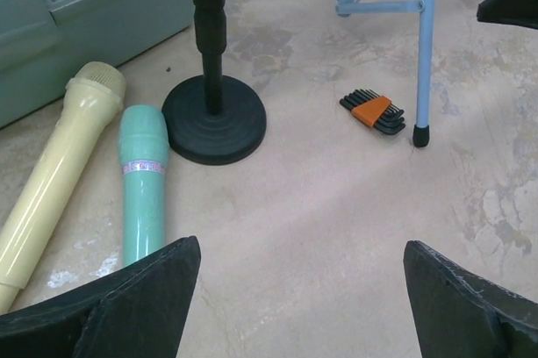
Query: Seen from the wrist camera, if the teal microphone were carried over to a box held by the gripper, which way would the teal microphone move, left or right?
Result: right
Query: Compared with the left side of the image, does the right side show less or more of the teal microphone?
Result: less
